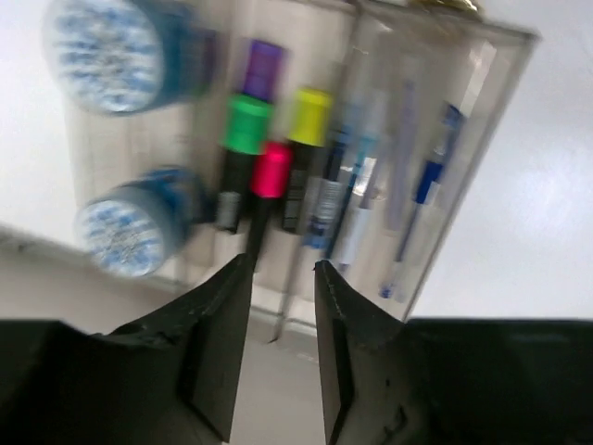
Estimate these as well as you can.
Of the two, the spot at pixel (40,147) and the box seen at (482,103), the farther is the spot at pixel (40,147).
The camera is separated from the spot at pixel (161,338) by 7 cm.
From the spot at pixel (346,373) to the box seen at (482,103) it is 22 cm.
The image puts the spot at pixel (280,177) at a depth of 25 cm.
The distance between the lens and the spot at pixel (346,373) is 6 cm.
